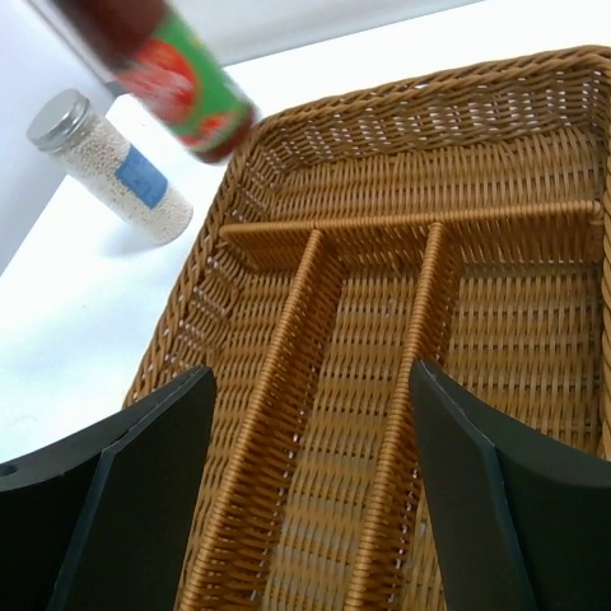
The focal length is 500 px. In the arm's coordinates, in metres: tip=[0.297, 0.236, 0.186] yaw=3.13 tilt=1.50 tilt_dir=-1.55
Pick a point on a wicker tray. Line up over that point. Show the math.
Wicker tray: pixel (448, 217)
Spot straight below the gripper: (450, 499)
Offset right in the image ≈ 0.035 m
Offset up in the image ≈ 0.139 m
Image right, in the arm's axes = (cos(yaw), sin(yaw)) = (cos(3.13), sin(3.13)) = (-1.000, 0.012)
Image up, in the arm's axes = (-sin(yaw), cos(yaw)) = (-0.012, -1.000)
Move = offset right × image right + offset up × image up = 0.035 × (-1.000, 0.012) + 0.139 × (-0.012, -1.000) = (-0.037, -0.139) m
Goal = tip + move = (0.297, 0.236) + (-0.037, -0.139) = (0.260, 0.097) m
Length of the move = √((-0.037)² + (-0.139)²) = 0.144 m
Lined up before the move (within 0.02 m)? 0.144 ≥ 0.02, so no
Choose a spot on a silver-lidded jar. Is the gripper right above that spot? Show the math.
Silver-lidded jar: pixel (66, 130)
Spot straight below the gripper: (450, 499)
Offset right in the image ≈ -0.232 m
Offset up in the image ≈ 0.281 m
Image right, in the arm's axes = (cos(yaw), sin(yaw)) = (cos(3.13), sin(3.13)) = (-1.000, 0.012)
Image up, in the arm's axes = (-sin(yaw), cos(yaw)) = (-0.012, -1.000)
Move = offset right × image right + offset up × image up = -0.232 × (-1.000, 0.012) + 0.281 × (-0.012, -1.000) = (0.229, -0.284) m
Goal = tip + move = (0.297, 0.236) + (0.229, -0.284) = (0.526, -0.048) m
Length of the move = √(0.229² + (-0.284)²) = 0.365 m
Lined up (within 0.02 m)? 0.365 ≥ 0.02, so no
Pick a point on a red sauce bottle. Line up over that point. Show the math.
Red sauce bottle: pixel (140, 38)
Spot straight below the gripper: (450, 499)
Offset right in the image ≈ -0.082 m
Offset up in the image ≈ 0.198 m
Image right, in the arm's axes = (cos(yaw), sin(yaw)) = (cos(3.13), sin(3.13)) = (-1.000, 0.012)
Image up, in the arm's axes = (-sin(yaw), cos(yaw)) = (-0.012, -1.000)
Move = offset right × image right + offset up × image up = -0.082 × (-1.000, 0.012) + 0.198 × (-0.012, -1.000) = (0.080, -0.199) m
Goal = tip + move = (0.297, 0.236) + (0.080, -0.199) = (0.377, 0.037) m
Length of the move = √(0.080² + (-0.199)²) = 0.214 m
Lined up before the move (within 0.02 m)? 0.214 ≥ 0.02, so no
